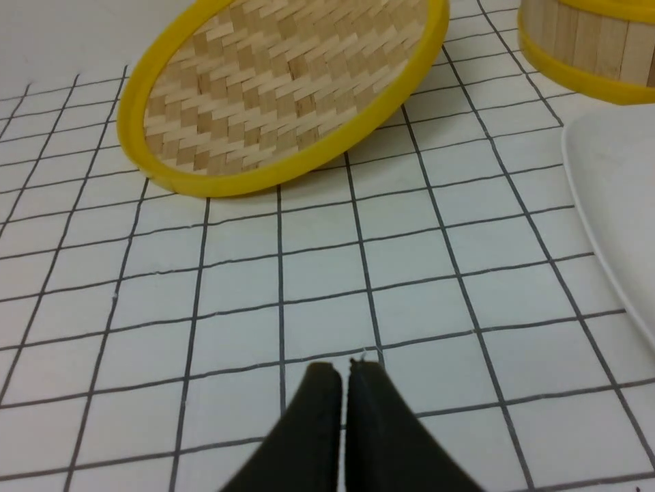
Can you tell how far the spot at [422, 49] is from the camera? Give it in centimeters.
Approximately 37.9 centimeters.

Can you tell how far the spot at [115, 87] is from the camera? Give it in centimeters.
Approximately 52.6 centimeters.

Can you tell how far the spot at [151, 216] is from the camera? Give it in centimeters.
Approximately 38.7 centimeters.

Can you tell how far the spot at [497, 20] is from the camera? Give it in centimeters.
Approximately 54.3 centimeters.

Can you tell how far the spot at [542, 144] is from the camera? Give it in centimeters.
Approximately 40.0 centimeters.

